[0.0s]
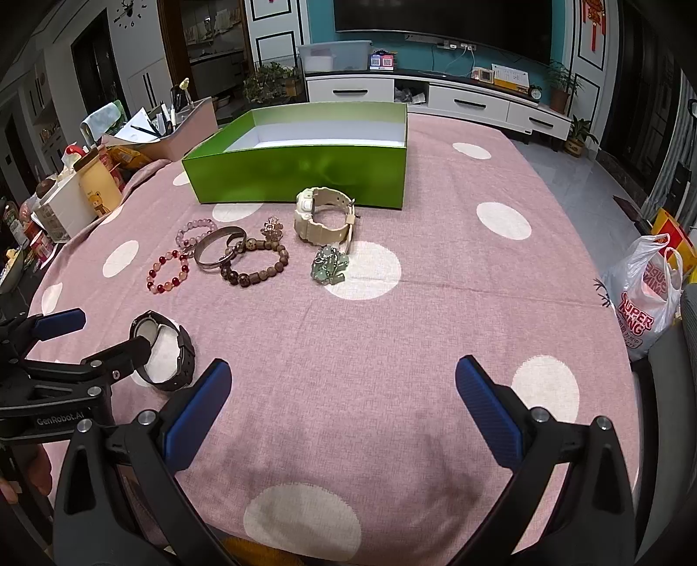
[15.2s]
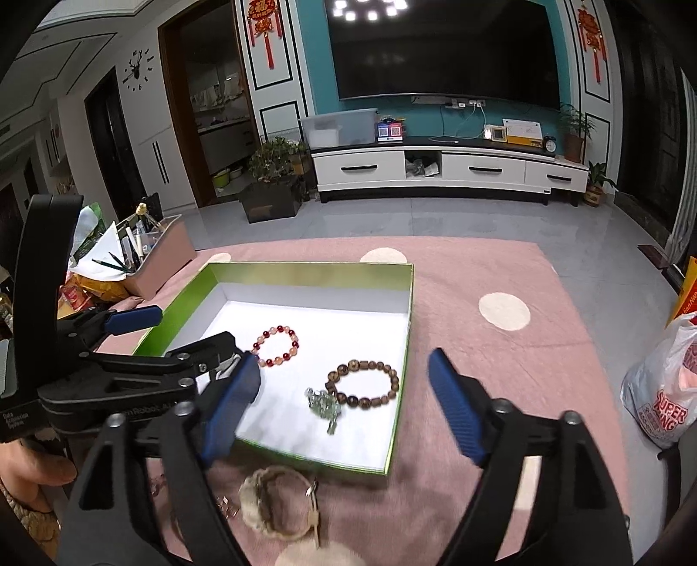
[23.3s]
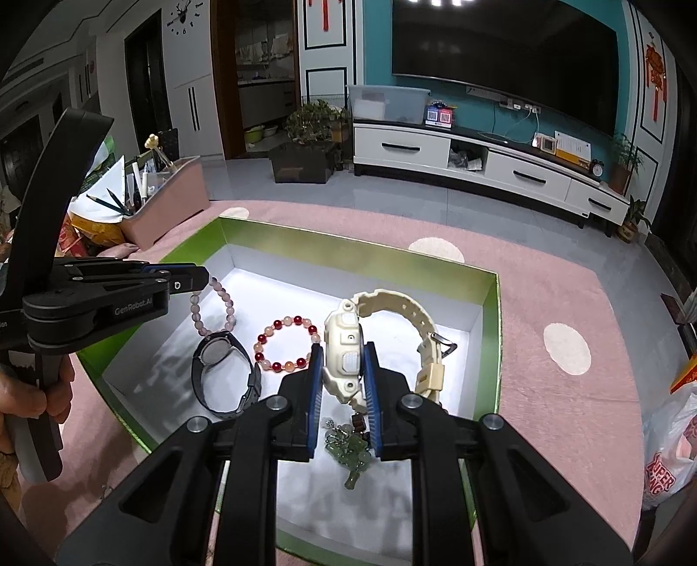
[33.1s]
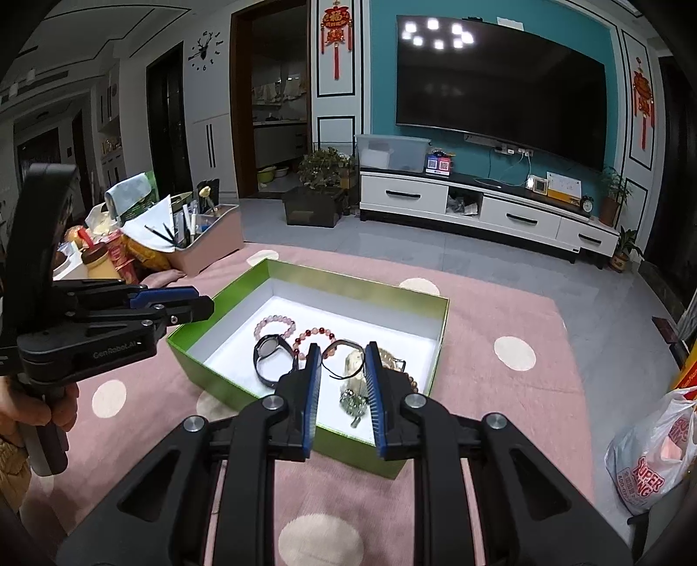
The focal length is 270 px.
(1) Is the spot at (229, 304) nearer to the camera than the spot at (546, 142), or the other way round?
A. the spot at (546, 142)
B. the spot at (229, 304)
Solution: B
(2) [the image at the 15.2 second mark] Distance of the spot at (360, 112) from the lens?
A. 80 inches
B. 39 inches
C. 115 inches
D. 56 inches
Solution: D
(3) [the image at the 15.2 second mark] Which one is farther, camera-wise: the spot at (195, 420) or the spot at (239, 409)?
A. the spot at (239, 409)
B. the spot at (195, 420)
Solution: A
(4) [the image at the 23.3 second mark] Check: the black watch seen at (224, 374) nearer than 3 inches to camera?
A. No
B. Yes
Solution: A
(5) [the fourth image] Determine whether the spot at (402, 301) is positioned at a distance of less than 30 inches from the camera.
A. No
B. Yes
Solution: B
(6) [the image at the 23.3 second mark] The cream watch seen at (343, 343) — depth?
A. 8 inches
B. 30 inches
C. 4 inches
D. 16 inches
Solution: C
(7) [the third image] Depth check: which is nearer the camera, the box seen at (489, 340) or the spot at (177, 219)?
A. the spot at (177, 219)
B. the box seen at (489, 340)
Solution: B
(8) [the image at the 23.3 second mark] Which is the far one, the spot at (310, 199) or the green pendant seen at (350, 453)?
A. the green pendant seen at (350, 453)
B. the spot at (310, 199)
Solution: B
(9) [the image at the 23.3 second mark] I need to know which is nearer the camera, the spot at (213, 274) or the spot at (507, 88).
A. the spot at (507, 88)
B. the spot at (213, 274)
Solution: B
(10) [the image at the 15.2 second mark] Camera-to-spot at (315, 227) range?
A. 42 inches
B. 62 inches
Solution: B
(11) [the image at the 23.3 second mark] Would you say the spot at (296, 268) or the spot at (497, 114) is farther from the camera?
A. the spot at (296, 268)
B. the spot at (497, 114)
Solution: B
